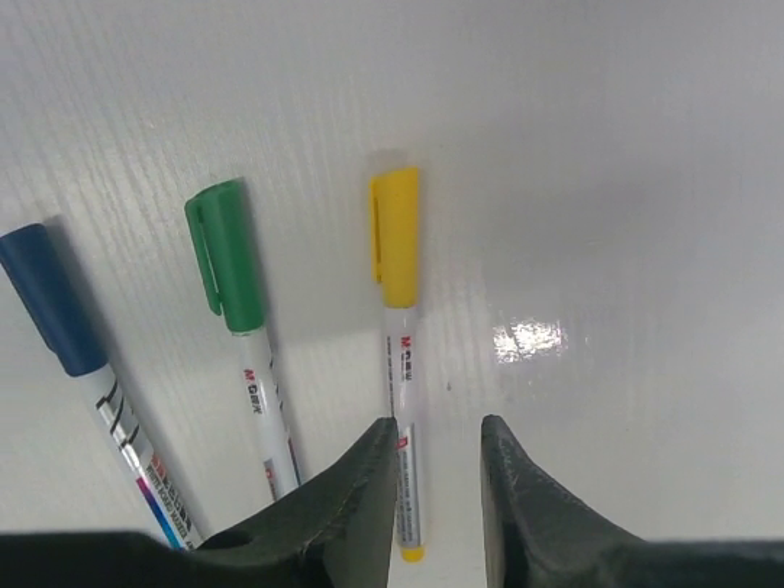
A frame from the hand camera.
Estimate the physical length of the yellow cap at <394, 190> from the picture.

4.0cm

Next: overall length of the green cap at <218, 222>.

4.1cm

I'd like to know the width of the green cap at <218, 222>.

1.4cm

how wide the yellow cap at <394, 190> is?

1.4cm

